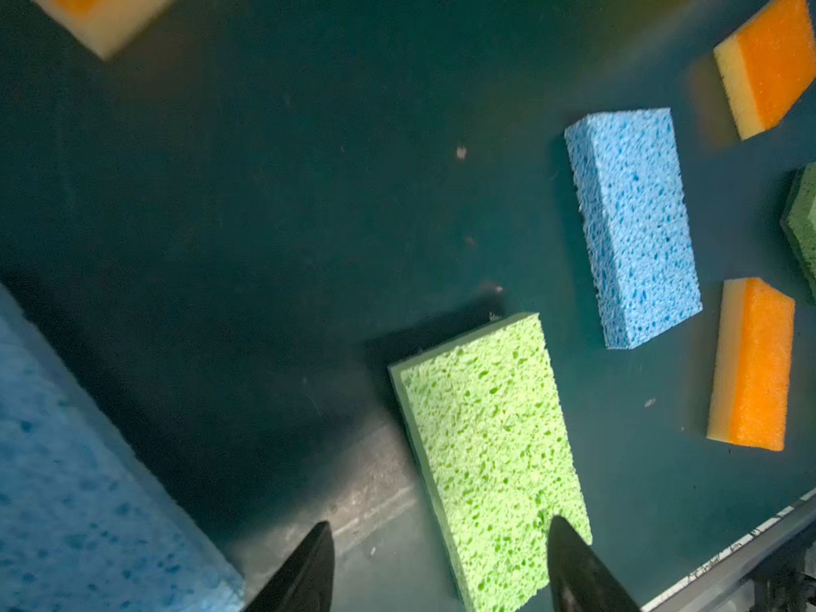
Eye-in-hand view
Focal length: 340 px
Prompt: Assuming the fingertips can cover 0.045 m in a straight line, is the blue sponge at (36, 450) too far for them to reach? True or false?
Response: true

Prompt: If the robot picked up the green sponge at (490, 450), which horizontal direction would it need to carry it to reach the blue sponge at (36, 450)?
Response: left

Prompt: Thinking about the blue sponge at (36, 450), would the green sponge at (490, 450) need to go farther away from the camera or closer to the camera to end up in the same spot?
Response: closer

